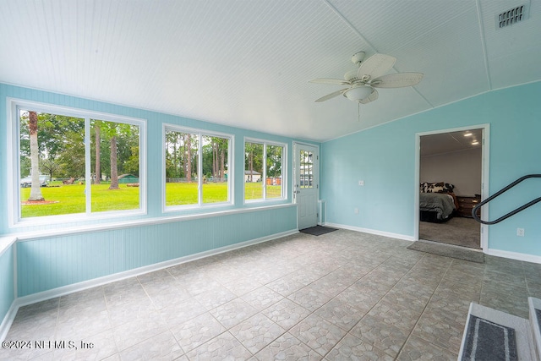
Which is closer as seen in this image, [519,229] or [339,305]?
[339,305]

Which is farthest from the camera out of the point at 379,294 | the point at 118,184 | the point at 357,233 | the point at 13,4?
the point at 357,233

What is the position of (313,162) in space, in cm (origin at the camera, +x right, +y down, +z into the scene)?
(116, -48, 591)

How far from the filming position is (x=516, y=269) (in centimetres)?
310

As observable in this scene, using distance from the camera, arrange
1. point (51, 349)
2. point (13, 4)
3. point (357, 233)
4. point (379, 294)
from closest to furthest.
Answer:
1. point (13, 4)
2. point (51, 349)
3. point (379, 294)
4. point (357, 233)

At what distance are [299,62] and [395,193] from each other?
3720 mm

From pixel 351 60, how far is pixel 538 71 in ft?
9.74

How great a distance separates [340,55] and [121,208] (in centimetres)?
342

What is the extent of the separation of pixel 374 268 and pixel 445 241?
93.3 inches

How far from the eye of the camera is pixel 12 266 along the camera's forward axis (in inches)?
85.6

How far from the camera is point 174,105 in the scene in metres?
3.08

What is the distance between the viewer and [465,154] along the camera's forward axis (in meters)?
7.82

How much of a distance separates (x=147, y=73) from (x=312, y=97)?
2.14 meters

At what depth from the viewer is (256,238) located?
4.40m

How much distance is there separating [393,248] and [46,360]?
458 centimetres

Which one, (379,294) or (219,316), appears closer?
(219,316)

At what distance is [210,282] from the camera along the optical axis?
2729mm

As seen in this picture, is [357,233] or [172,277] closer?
[172,277]

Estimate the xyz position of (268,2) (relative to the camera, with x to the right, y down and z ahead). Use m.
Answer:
(-0.02, -1.32, 1.61)

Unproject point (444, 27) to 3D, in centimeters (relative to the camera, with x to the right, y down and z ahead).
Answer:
(166, -146, 207)

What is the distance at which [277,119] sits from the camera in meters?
3.98

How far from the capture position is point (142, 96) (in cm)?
276

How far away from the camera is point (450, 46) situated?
2.38m
